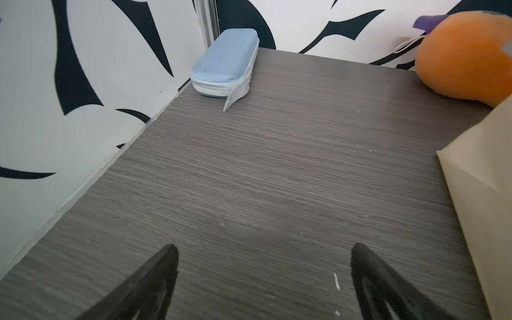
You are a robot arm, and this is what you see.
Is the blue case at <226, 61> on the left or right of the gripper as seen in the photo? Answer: Left
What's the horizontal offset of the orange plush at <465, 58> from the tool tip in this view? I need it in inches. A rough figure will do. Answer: Right: 11 in
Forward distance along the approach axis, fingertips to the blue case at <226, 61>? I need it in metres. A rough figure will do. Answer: 0.23 m
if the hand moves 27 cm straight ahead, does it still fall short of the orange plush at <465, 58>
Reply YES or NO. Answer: NO
